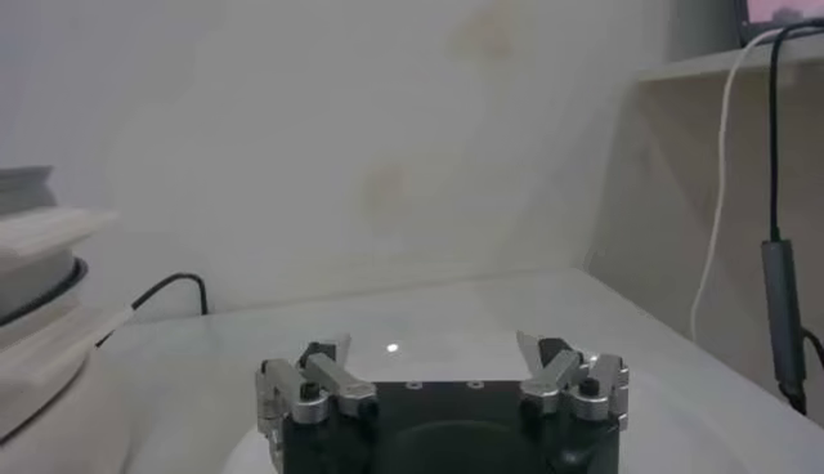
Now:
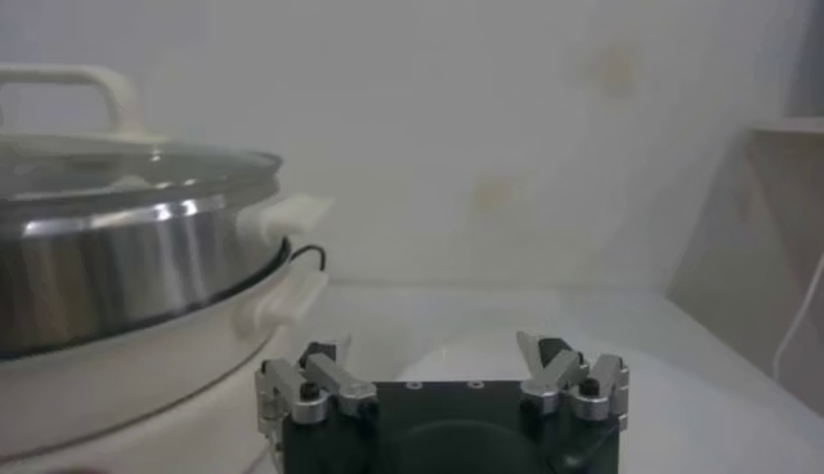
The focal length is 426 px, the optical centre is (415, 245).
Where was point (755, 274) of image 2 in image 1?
[668, 234]
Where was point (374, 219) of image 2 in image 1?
[253, 234]
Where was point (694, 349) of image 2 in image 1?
[613, 323]
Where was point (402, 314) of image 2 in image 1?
[292, 338]
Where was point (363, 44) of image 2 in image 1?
[202, 33]
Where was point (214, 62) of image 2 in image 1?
[20, 71]
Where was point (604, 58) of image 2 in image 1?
[476, 23]
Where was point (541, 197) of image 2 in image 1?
[436, 183]
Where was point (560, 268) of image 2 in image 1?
[471, 257]
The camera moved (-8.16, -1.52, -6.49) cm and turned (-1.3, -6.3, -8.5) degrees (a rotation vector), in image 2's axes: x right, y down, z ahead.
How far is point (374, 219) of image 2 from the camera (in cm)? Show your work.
Same point in image 1: (253, 234)
Lens distortion: small
Corrected for the turn = (253, 234) rotated by (1.3, 6.3, 8.5) degrees = (308, 205)
Parallax in x = 308 - 374 = -66 px
Pixels from centre = 308 - 415 = -107 px
Depth = (focal length · move right - pixels from centre · move ahead) / parallax = (426 · (-8.16) - (-107) · (-6.49)) / (-66) = (-3476.16 - 694.43) / (-66) = -4170.59 / (-66) = 63.2 cm
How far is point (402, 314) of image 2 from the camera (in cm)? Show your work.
Same point in image 1: (292, 338)
Lens distortion: small
Corrected for the turn = (292, 338) rotated by (1.3, 6.3, 8.5) degrees = (330, 310)
Parallax in x = 330 - 402 = -72 px
Pixels from centre = 330 - 415 = -85 px
Depth = (focal length · move right - pixels from centre · move ahead) / parallax = (426 · (-8.16) - (-85) · (-6.49)) / (-72) = (-3476.16 - 551.65) / (-72) = -4027.81 / (-72) = 55.9 cm
